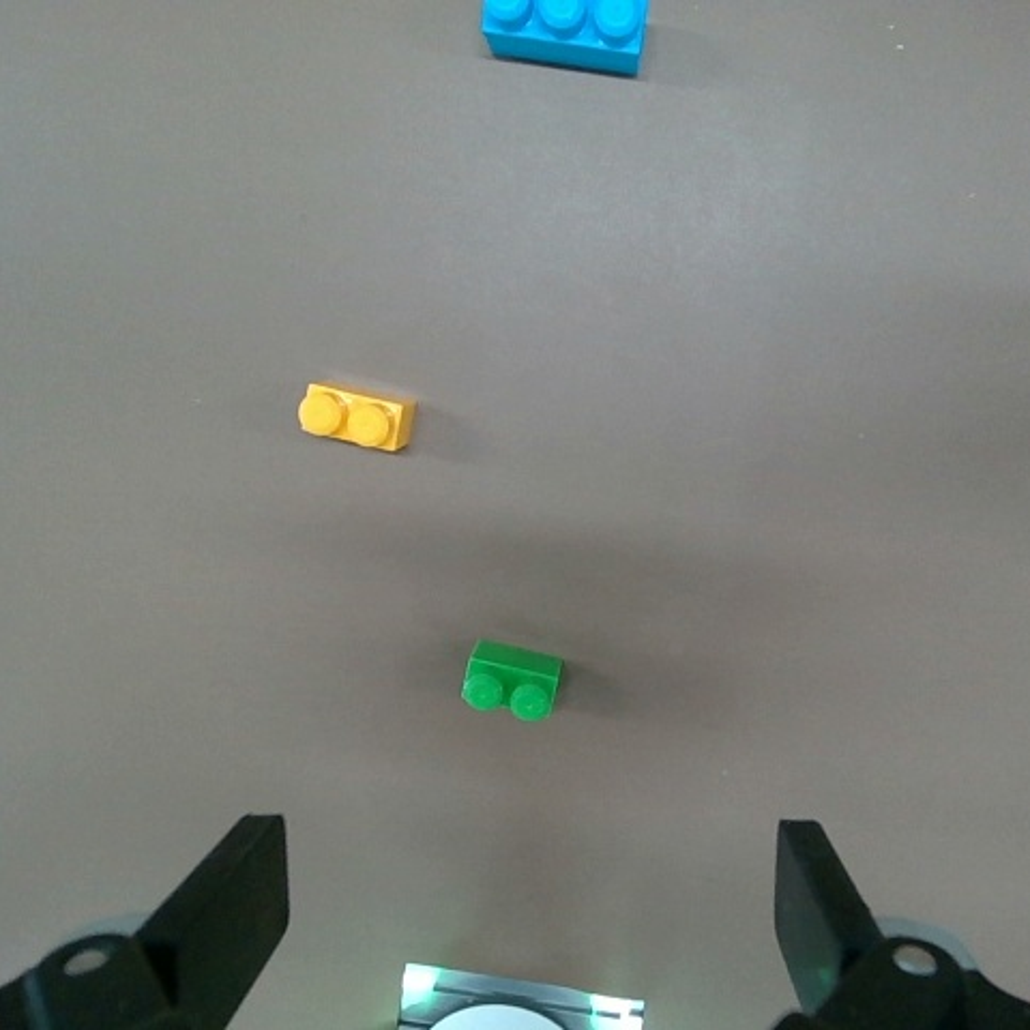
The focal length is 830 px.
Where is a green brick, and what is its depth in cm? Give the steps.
Position in the image: (513, 679)
Edges: (467, 671), (556, 692)
Size in pixels = √((556 − 467)² + (692 − 671)²) = 91 px
Physical size ≈ 6.3 cm
Depth = focal length × physical size ÷ size in pixels = 830 × 6.3 ÷ 91 = 57.5 cm
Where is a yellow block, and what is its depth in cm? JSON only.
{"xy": [359, 415], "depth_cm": 52.6}
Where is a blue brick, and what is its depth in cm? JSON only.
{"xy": [565, 33], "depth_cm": 47.8}
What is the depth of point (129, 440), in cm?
57.7
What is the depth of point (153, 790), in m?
0.635
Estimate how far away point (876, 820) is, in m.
0.626
